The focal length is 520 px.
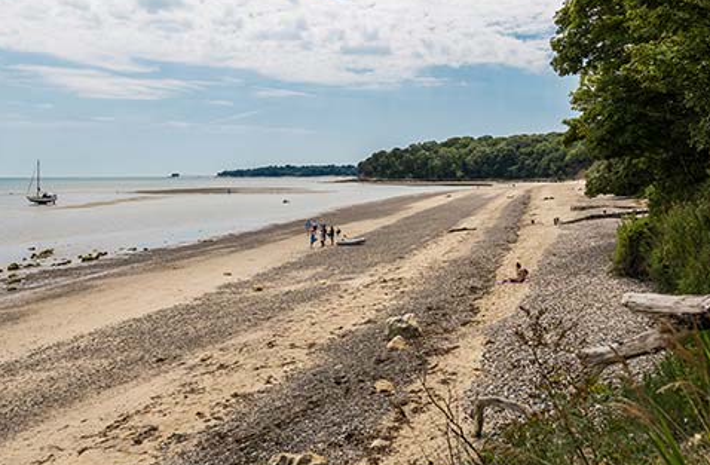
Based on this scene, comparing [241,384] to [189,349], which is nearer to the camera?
[241,384]

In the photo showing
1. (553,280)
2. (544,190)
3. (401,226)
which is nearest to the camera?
(553,280)

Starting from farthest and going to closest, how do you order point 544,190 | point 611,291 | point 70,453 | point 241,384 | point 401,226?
point 544,190, point 401,226, point 611,291, point 241,384, point 70,453

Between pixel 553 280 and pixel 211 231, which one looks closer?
pixel 553 280

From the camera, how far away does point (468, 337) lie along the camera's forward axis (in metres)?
10.5

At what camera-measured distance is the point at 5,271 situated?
86.7 feet

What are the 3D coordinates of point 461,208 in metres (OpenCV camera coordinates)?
(10.26, -2.34, 50.10)

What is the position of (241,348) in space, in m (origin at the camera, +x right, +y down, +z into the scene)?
(-2.46, 2.49, 11.57)

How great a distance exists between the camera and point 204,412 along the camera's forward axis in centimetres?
845

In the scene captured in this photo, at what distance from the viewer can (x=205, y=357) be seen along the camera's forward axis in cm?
1122

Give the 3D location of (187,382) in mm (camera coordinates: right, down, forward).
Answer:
(-3053, 2726, 9835)

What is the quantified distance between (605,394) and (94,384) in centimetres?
974

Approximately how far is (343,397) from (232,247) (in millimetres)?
24517

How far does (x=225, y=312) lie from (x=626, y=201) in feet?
126

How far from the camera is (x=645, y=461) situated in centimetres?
348

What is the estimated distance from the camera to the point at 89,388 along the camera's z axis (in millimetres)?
10230

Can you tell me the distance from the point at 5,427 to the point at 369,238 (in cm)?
2400

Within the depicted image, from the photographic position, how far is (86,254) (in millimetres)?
31073

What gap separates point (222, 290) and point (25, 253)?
20.3 metres

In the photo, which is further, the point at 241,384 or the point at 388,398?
the point at 241,384

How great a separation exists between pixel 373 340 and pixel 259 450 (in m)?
4.39

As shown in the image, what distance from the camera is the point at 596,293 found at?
464 inches

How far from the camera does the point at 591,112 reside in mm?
13925
